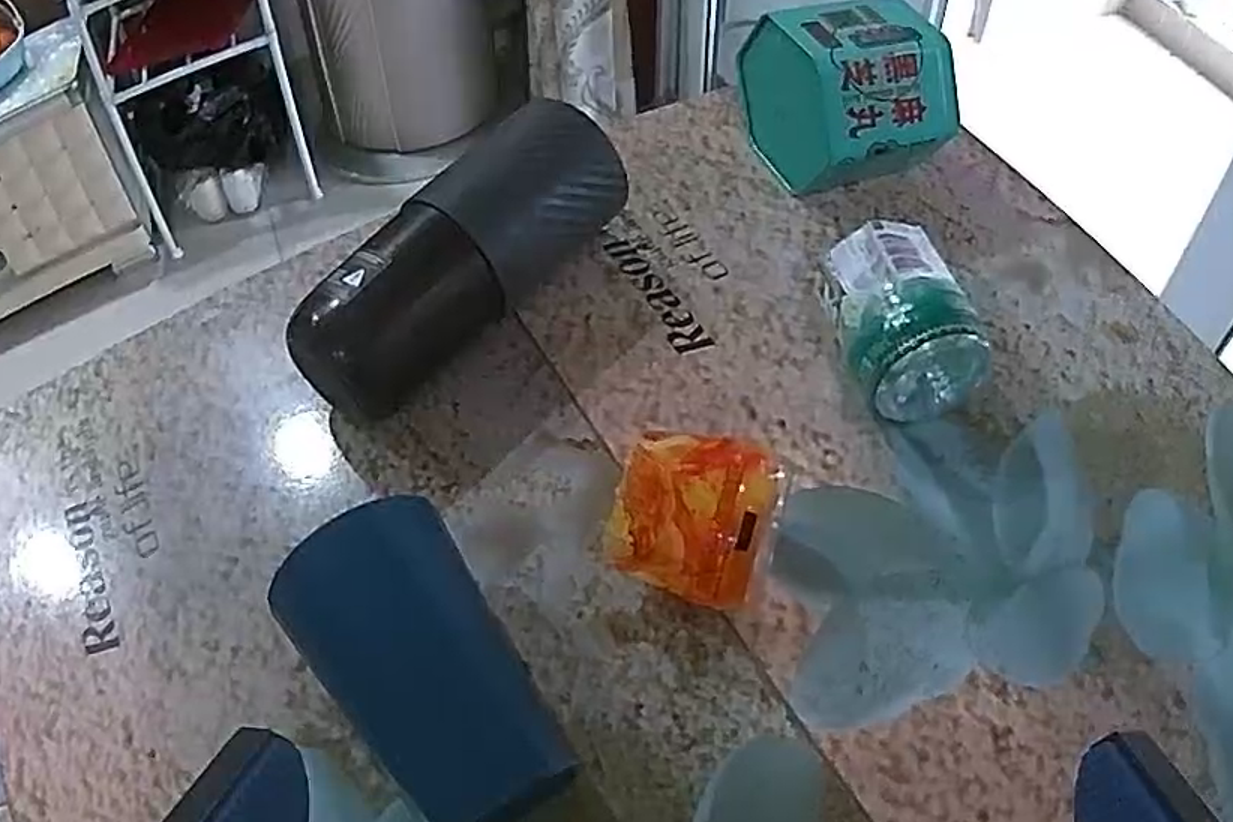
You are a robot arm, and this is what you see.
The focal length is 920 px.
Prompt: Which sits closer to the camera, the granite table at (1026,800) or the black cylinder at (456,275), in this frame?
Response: The granite table.

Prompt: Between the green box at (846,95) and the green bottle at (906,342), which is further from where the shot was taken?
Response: It's the green box.

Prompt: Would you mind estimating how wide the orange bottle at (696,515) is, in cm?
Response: It's about 5.6 centimetres across.

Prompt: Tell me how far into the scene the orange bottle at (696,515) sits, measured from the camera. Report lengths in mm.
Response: 323 millimetres from the camera.

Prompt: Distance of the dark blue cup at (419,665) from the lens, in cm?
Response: 28.7 centimetres from the camera.

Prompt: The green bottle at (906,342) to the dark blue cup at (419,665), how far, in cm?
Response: About 23.2 centimetres apart.

